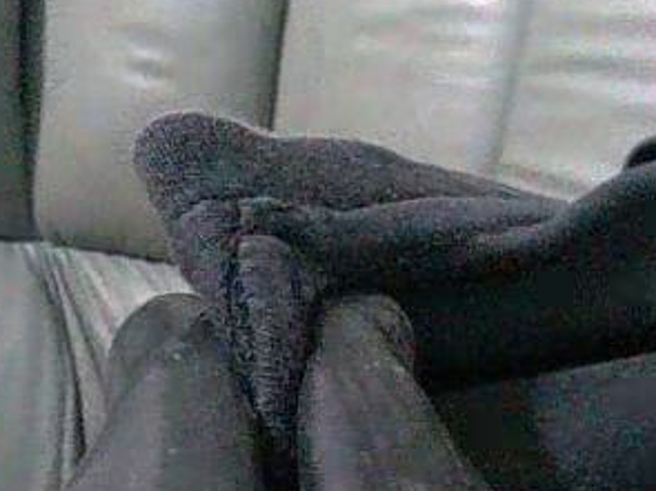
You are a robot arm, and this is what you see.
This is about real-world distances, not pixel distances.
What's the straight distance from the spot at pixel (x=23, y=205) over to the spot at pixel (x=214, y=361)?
83.7 centimetres

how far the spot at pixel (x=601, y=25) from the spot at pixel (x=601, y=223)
40.0 centimetres

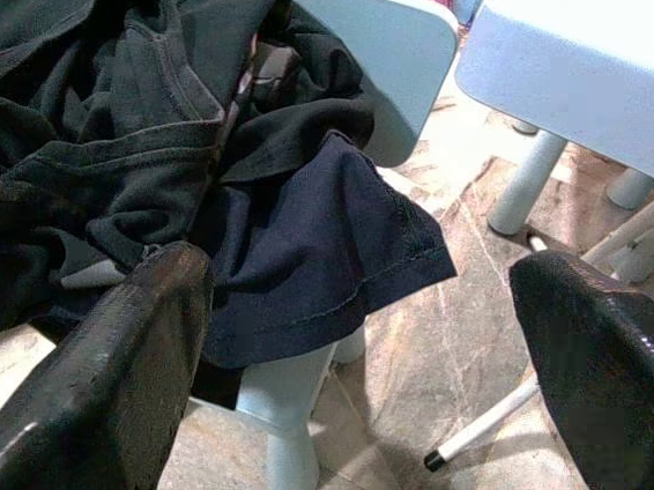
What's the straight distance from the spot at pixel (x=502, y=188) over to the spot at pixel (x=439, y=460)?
64.6 centimetres

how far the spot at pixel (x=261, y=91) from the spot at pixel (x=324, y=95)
6.5 centimetres

